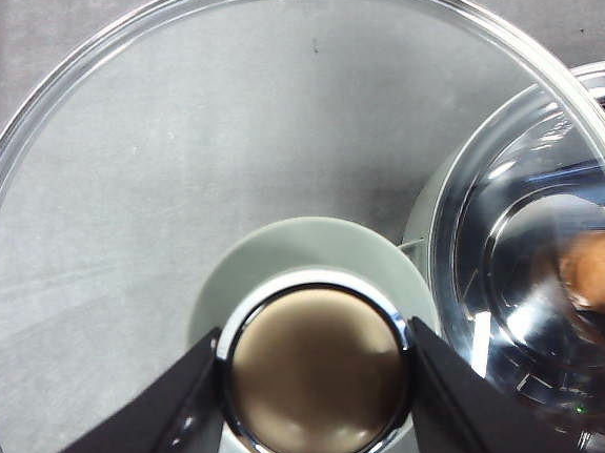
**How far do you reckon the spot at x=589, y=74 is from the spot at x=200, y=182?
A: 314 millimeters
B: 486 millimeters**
A: 314 millimeters

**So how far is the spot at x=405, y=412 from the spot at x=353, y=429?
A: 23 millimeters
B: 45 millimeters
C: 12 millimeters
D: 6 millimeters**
A: 23 millimeters

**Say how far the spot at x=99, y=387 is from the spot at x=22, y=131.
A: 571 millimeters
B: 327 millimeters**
B: 327 millimeters

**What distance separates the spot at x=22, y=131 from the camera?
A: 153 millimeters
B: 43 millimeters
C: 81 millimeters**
A: 153 millimeters

